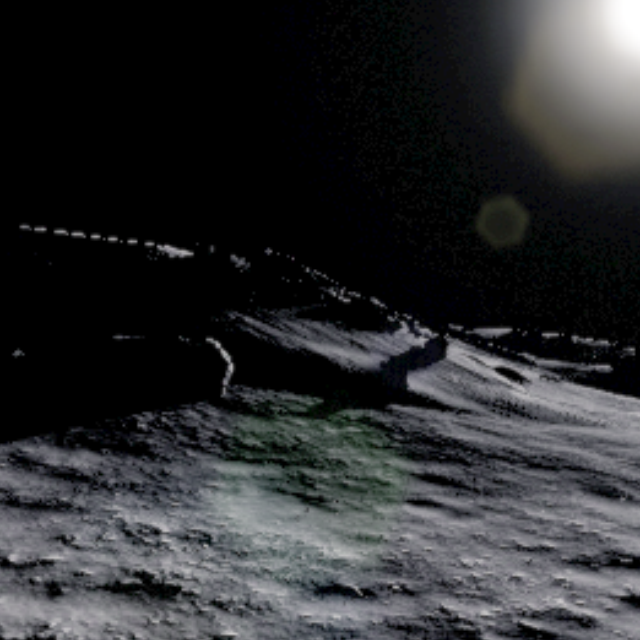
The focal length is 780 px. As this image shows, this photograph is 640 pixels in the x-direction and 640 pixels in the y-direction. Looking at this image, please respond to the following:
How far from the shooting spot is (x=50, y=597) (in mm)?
5411

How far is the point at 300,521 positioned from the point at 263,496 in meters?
0.96

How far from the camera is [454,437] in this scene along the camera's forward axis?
39.4ft

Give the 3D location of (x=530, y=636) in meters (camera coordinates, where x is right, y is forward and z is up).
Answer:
(1.40, 5.02, -2.07)

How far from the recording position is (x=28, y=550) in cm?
626

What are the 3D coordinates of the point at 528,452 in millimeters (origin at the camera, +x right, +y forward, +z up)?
(3191, 11515, -2044)

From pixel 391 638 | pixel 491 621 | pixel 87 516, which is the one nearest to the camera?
pixel 391 638

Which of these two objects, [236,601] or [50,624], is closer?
[50,624]

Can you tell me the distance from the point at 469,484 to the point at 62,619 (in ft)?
18.4

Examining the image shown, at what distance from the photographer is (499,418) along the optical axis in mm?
16186

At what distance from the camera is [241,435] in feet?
35.8

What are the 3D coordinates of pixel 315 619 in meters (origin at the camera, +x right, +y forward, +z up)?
(0.02, 5.19, -1.92)

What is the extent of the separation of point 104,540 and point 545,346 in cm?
5539

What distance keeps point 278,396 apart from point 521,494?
545cm

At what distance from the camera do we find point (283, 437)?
11.0 metres

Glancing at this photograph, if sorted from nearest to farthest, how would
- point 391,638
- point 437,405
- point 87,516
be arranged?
point 391,638 → point 87,516 → point 437,405

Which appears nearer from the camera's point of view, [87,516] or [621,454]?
[87,516]

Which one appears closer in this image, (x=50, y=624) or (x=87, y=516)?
(x=50, y=624)

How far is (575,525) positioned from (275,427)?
15.9 ft

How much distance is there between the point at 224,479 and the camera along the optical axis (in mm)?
8895

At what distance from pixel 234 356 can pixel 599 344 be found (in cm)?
5424

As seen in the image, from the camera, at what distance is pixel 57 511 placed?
734cm

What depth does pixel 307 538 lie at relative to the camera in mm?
7007
